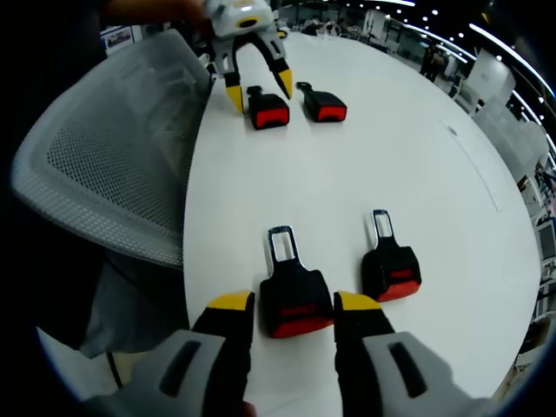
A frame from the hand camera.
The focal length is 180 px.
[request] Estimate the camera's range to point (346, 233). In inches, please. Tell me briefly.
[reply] The depth is 6.6 inches.
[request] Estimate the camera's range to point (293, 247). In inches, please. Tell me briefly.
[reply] The depth is 5.9 inches.
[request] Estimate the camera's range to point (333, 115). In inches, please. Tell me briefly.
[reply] The depth is 9.2 inches.
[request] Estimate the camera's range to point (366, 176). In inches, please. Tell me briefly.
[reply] The depth is 7.9 inches.
